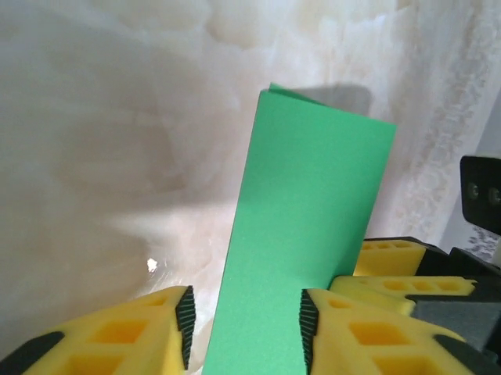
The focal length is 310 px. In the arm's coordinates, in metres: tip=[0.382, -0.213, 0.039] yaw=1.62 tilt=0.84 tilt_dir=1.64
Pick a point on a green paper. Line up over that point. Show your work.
Green paper: pixel (317, 156)
Going straight down, the gripper lands at: (195, 266)
Offset right in the picture ≈ 0.057 m
Offset up in the picture ≈ 0.029 m
Picture right, in the arm's axes = (cos(yaw), sin(yaw)) = (cos(1.62), sin(1.62)) = (-0.049, 0.999)
Picture up, in the arm's axes = (-sin(yaw), cos(yaw)) = (-0.999, -0.049)
Move = offset right × picture right + offset up × picture up = 0.057 × (-0.049, 0.999) + 0.029 × (-0.999, -0.049) = (-0.032, 0.056) m
Goal = tip + move = (0.382, -0.213) + (-0.032, 0.056) = (0.350, -0.157) m
Distance to move = √((-0.032)² + 0.056²) = 0.064 m
Lined up already (within 0.02 m)? 0.064 ≥ 0.02, so no
